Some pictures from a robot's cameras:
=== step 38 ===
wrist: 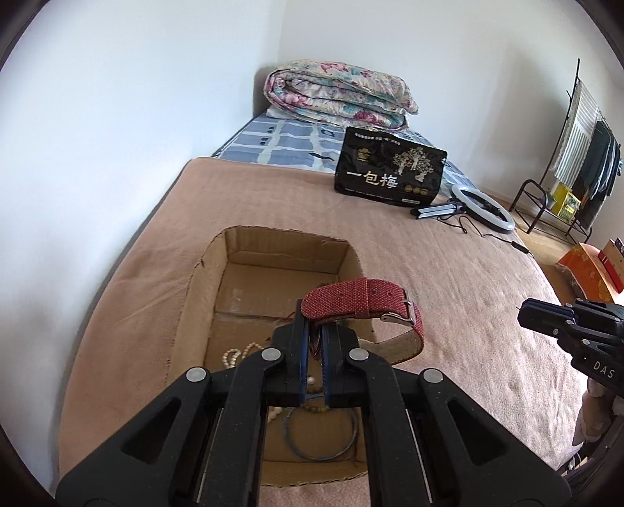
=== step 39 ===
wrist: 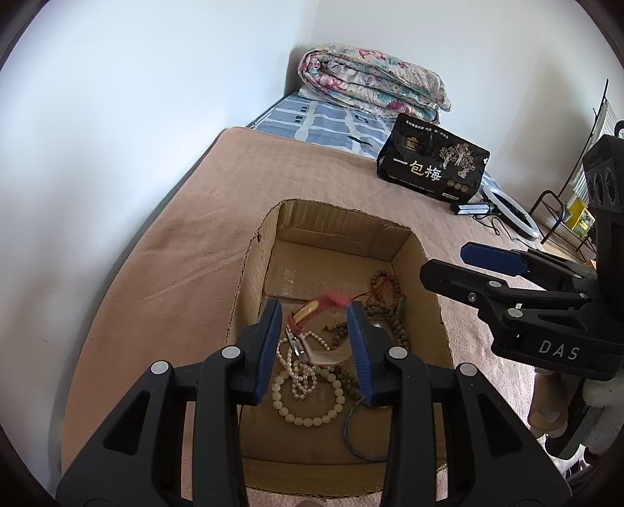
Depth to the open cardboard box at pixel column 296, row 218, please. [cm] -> 27.4
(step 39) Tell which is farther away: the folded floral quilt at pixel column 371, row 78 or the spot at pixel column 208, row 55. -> folded floral quilt at pixel column 371, row 78
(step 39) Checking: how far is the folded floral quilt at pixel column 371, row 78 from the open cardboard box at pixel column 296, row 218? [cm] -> 97.4
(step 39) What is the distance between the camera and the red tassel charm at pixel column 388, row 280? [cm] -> 27.8
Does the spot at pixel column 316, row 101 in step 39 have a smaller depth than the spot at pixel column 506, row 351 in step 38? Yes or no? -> No.
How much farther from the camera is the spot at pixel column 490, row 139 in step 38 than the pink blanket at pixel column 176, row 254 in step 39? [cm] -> 116.4
